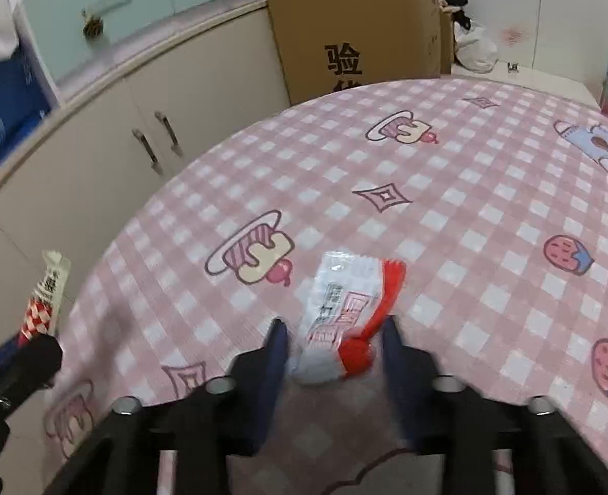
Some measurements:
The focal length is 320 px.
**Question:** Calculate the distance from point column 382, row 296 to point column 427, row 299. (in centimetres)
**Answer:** They're about 2.1 cm apart.

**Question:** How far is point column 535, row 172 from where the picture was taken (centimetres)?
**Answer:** I'd say 16.8 cm.

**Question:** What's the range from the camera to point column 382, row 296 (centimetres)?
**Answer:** Maybe 13.4 cm.

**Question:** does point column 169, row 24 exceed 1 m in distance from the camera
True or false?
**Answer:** false

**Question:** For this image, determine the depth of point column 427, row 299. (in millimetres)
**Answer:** Looks like 134 mm.

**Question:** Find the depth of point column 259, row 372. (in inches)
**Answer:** 3.5 in or so.

